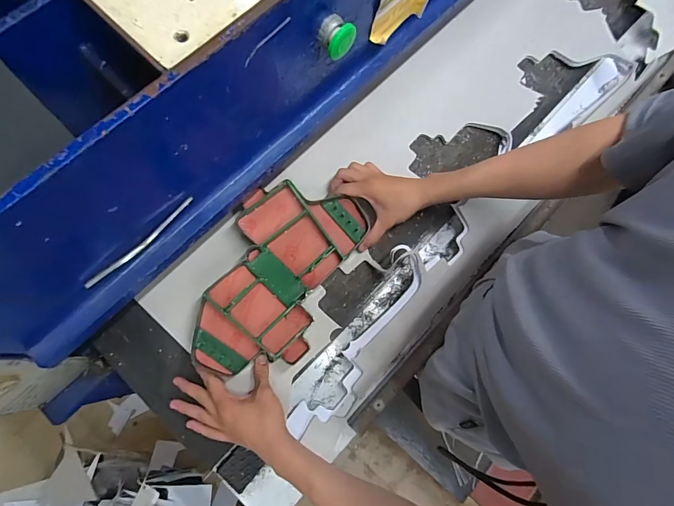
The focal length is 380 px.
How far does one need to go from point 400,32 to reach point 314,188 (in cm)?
26.3

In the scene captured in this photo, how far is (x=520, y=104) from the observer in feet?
2.148

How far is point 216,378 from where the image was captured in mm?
521

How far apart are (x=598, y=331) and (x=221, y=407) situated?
1.423 feet

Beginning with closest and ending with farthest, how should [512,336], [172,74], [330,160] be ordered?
1. [172,74]
2. [512,336]
3. [330,160]

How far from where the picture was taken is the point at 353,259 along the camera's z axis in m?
0.587

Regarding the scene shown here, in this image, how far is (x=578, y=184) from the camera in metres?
0.454

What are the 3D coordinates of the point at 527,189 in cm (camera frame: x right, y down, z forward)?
(24.5, -8.2, 48.8)

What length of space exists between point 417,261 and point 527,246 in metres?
0.166

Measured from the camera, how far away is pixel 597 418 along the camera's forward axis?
8.67 inches

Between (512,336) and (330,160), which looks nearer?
(512,336)

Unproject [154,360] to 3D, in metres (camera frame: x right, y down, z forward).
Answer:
(-0.264, 0.156, 0.548)

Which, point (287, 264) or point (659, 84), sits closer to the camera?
point (287, 264)

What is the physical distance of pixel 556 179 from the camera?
0.464 metres

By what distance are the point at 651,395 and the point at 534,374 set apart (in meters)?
0.090

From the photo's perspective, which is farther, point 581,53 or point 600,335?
point 581,53

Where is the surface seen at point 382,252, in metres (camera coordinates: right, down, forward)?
(0.072, -0.001, 0.604)

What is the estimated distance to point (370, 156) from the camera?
0.643 meters

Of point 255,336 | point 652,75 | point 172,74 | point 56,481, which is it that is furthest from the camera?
point 56,481

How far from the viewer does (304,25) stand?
393mm

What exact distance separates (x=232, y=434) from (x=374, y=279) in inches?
11.59

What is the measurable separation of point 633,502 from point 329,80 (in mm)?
496

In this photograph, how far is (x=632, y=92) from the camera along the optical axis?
698 millimetres
